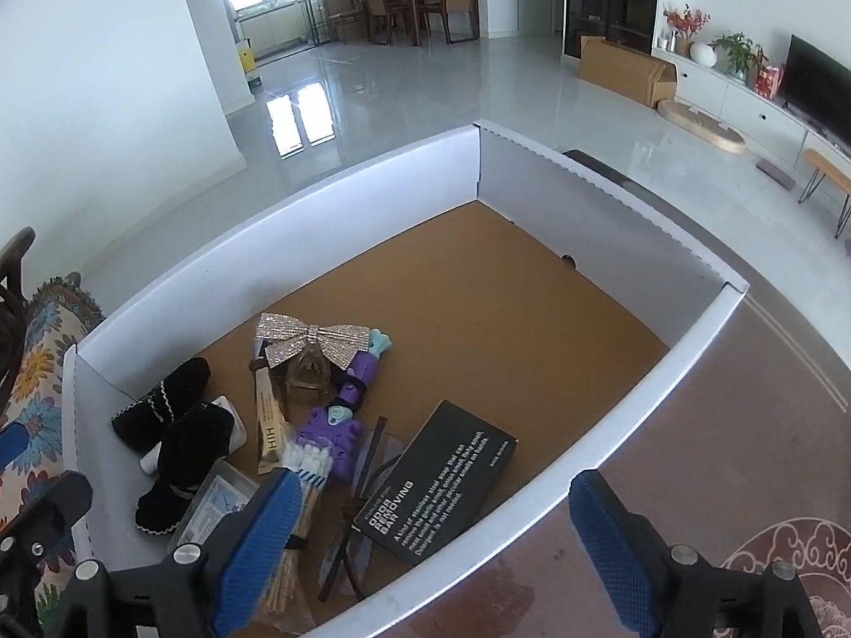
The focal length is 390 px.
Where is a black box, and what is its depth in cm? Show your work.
Position in the image: (437, 486)
Edges: (400, 458), (475, 513)
Span in the image = √((475 − 400)² + (513 − 458)²) = 93 px
Real span ≈ 5.9 cm
Depth = focal length × real span / span in the image = 390 × 5.9 / 93 = 24.7 cm
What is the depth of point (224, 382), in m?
0.320
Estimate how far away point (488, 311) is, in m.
0.347
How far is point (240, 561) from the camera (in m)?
0.070
